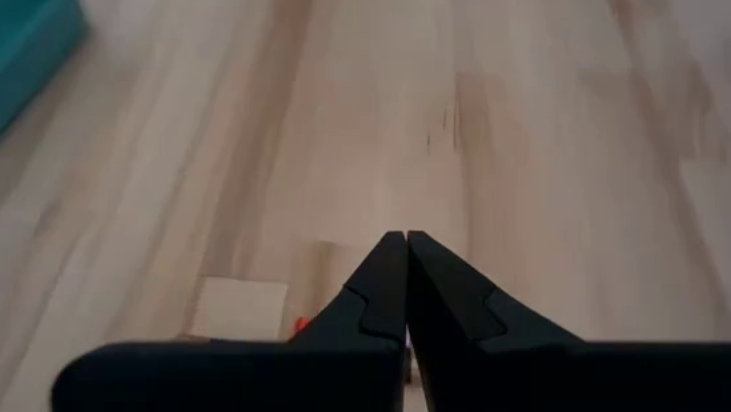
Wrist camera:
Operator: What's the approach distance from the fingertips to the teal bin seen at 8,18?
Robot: 9in along the approach axis.
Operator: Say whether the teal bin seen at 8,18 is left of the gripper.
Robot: Yes
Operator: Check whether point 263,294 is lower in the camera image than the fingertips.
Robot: Yes.
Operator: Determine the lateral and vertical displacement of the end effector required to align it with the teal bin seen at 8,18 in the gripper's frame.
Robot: It's 10in left and 2in up in the gripper's frame.
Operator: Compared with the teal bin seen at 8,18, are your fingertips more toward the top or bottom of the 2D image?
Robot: The fingertips are nearer the bottom of the 2D image than the teal bin seen at 8,18.
